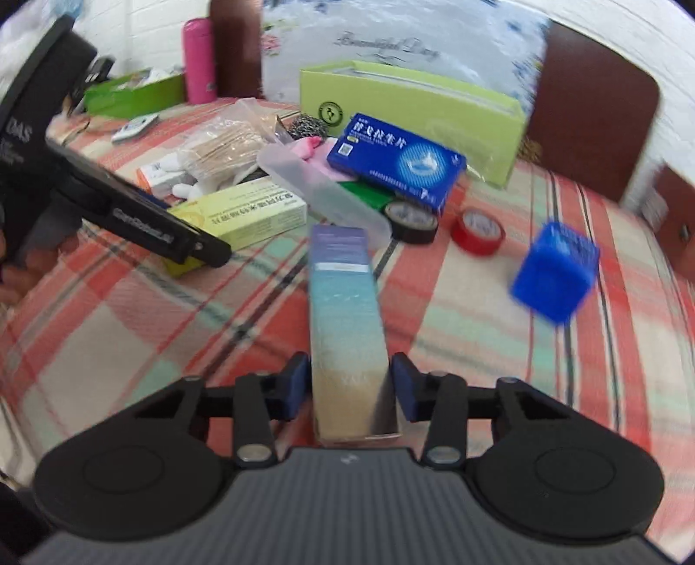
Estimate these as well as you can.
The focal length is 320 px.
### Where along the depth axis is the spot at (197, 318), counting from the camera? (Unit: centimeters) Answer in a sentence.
The z-distance from the camera to the spot at (197, 318) is 18.6 centimeters.

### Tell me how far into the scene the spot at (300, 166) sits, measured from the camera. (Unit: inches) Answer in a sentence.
The z-distance from the camera to the spot at (300, 166) is 10.2 inches.

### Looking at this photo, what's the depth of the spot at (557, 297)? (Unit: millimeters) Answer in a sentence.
The range from the camera to the spot at (557, 297) is 196 millimeters.

